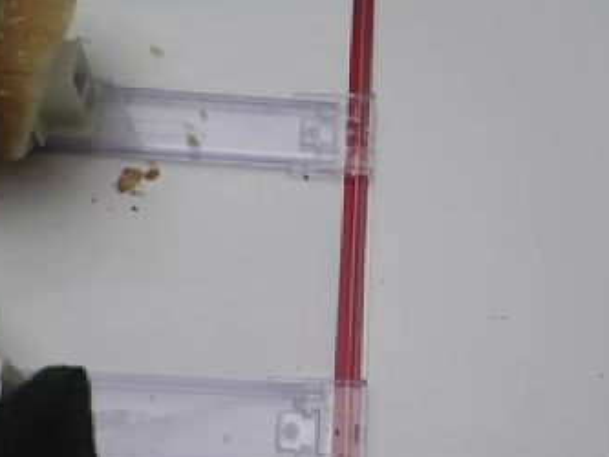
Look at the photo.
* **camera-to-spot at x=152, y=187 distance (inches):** 15
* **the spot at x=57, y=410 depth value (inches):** 4
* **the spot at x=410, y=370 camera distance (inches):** 14
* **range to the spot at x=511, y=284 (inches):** 14
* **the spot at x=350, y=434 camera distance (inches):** 13
